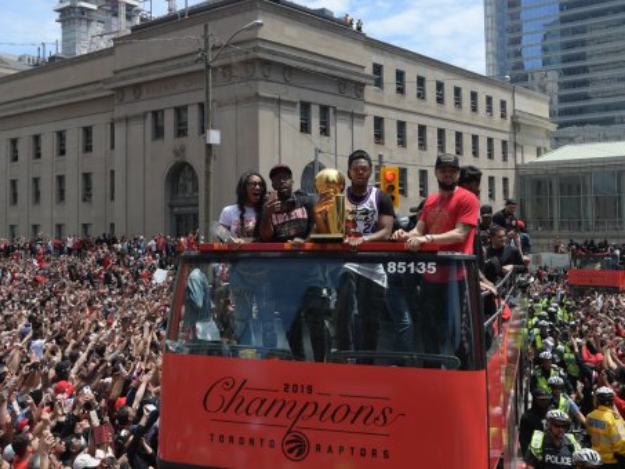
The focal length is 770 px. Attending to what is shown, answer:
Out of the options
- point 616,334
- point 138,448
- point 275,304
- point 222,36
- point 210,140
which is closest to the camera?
point 275,304

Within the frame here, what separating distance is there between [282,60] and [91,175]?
1667 cm

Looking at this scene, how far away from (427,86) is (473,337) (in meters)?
50.8

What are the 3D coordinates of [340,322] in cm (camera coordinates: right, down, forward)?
(20, 65, 575)

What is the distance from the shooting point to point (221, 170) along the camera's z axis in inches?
1623

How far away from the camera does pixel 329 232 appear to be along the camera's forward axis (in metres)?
6.39

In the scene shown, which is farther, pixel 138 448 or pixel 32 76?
pixel 32 76

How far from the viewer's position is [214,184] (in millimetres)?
41723

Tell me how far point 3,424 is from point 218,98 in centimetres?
3374

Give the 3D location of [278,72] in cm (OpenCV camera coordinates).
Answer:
(-183, -858, 4052)

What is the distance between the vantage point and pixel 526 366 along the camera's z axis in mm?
13799

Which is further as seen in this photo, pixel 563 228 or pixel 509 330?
pixel 563 228

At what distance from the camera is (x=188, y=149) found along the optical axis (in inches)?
1669

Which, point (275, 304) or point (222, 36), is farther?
point (222, 36)

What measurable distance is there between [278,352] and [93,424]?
12.2 feet

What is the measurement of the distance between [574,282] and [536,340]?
2077 centimetres

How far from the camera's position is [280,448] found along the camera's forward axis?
5.56 metres

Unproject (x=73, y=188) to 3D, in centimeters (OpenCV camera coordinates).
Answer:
(-1581, -306, 5009)

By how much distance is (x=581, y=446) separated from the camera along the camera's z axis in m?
8.32

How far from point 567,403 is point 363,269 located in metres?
4.89

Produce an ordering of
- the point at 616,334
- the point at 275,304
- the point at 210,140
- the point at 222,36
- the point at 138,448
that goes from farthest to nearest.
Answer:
the point at 222,36
the point at 210,140
the point at 616,334
the point at 138,448
the point at 275,304

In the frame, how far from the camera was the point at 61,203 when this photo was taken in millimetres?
51249

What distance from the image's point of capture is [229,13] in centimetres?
4052
